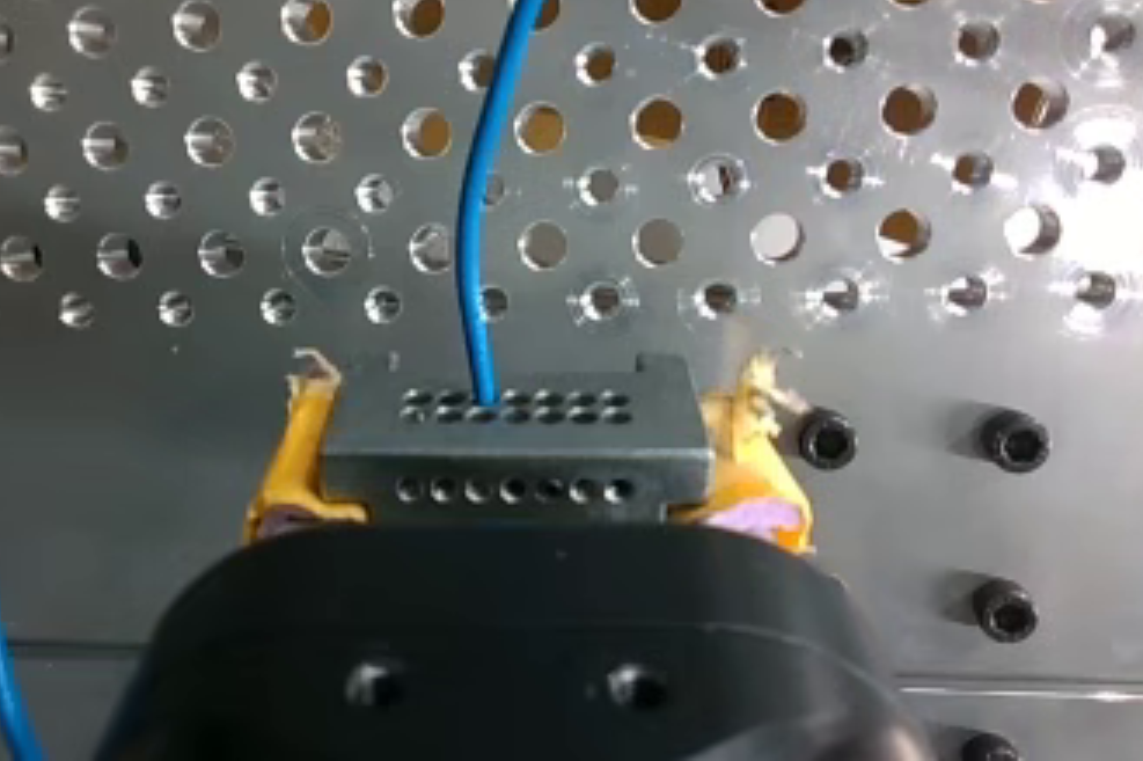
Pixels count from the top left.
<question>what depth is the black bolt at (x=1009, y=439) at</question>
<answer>approximately 17.6 centimetres</answer>
